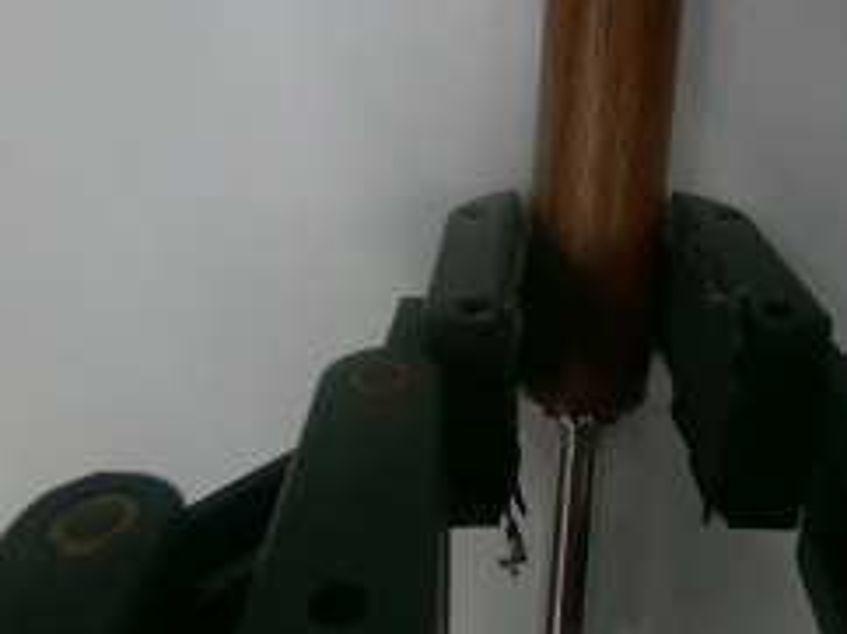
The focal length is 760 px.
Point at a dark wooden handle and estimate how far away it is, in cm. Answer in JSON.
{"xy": [610, 68], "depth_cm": 8.3}
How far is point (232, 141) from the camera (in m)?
0.111
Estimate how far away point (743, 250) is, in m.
0.082
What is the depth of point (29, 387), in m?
0.116
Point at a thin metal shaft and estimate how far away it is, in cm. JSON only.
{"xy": [572, 541], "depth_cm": 9.2}
